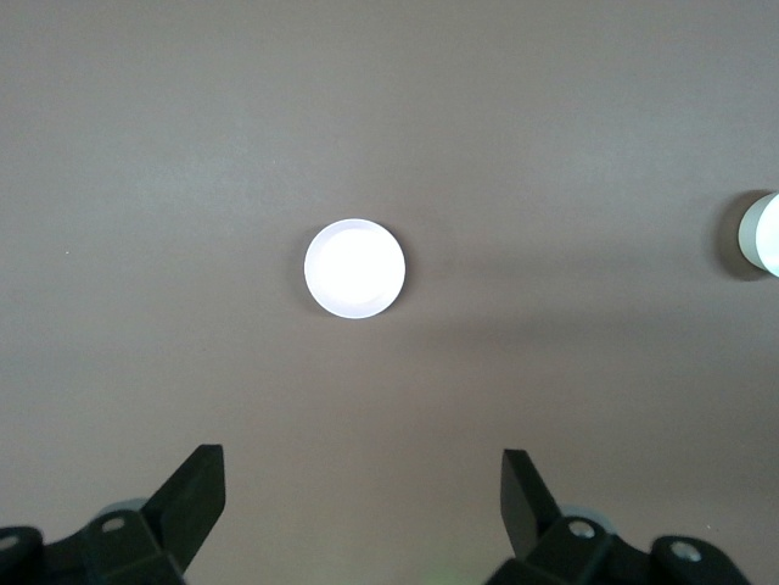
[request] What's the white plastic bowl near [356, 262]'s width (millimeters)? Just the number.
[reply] 121
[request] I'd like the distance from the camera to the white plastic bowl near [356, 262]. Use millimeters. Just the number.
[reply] 597
